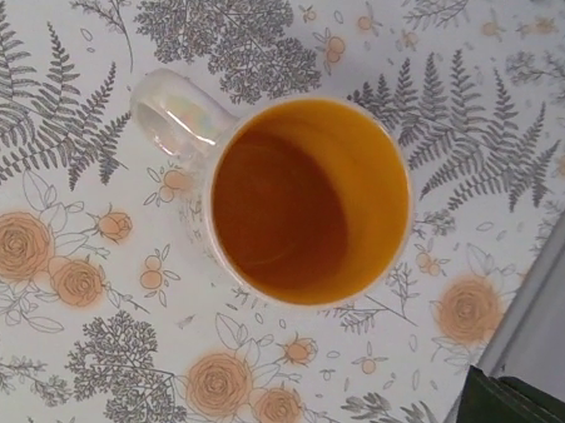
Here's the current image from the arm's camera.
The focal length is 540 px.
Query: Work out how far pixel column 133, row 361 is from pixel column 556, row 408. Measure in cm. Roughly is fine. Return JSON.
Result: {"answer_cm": 27}
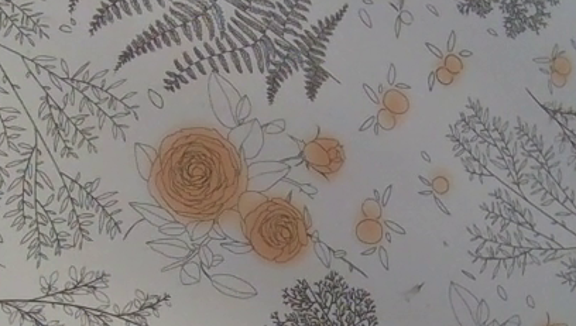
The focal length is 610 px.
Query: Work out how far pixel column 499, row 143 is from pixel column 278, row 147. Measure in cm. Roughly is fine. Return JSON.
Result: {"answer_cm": 11}
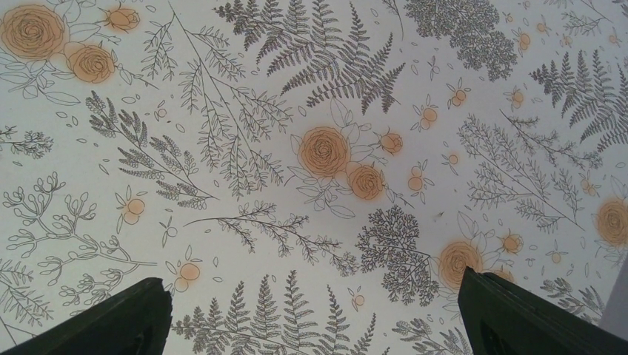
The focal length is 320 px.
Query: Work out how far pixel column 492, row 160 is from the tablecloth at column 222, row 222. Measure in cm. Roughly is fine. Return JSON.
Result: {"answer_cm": 23}
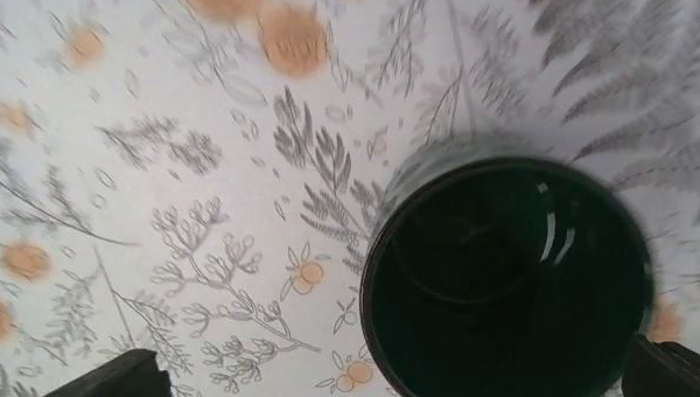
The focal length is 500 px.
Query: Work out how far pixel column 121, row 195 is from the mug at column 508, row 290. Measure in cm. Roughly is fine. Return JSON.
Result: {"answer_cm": 18}
